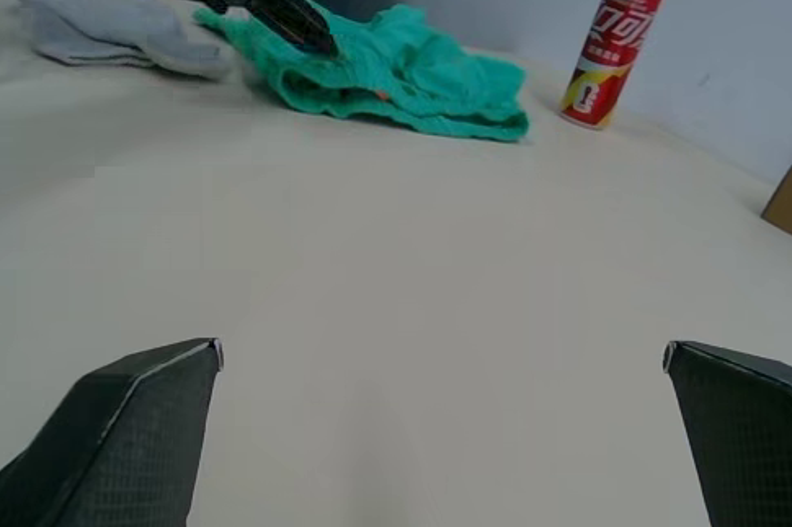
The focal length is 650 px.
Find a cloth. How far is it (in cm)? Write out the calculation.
Location: (84, 22)
Endpoints: (23, 6), (231, 64)
Span in the image = sqrt((231 - 23)^2 + (64 - 6)^2) = 216 px
Real span ≈ 15.7 cm
Depth = focal length * real span / span in the image = 650 * 15.7 / 216 = 47.2 cm
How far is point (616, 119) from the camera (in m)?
0.73
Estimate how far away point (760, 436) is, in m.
0.07
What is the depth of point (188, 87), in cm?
44.2
